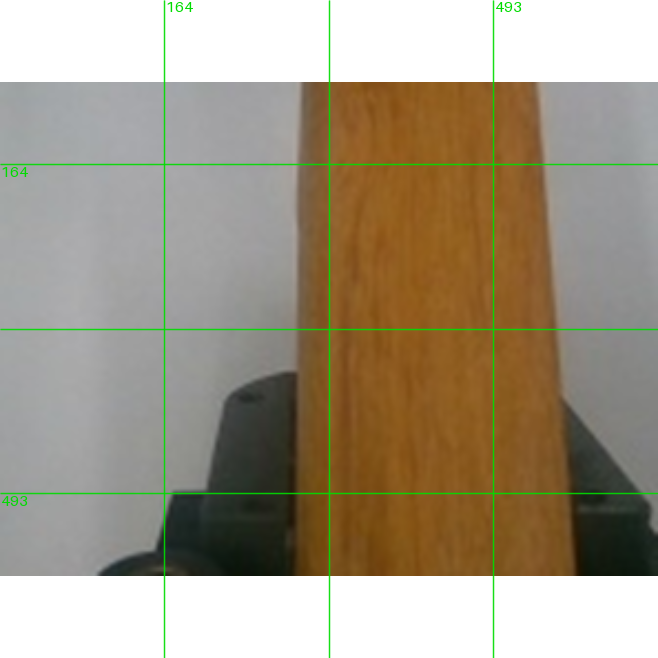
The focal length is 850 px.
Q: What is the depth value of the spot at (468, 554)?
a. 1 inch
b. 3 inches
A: b. 3 inches
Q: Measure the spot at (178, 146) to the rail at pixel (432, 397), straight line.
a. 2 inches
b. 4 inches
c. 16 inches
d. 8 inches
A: d. 8 inches
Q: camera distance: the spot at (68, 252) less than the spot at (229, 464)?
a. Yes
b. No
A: b. No
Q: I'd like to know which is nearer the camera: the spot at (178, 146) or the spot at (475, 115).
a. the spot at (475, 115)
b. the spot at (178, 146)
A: a. the spot at (475, 115)
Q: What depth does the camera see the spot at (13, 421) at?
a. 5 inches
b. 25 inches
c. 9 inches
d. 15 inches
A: c. 9 inches
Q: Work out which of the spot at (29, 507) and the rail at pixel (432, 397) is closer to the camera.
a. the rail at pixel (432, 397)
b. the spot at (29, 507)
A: a. the rail at pixel (432, 397)
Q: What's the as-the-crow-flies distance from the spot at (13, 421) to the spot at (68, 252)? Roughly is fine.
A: 2 inches
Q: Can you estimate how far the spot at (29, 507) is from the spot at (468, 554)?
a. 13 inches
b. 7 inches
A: b. 7 inches
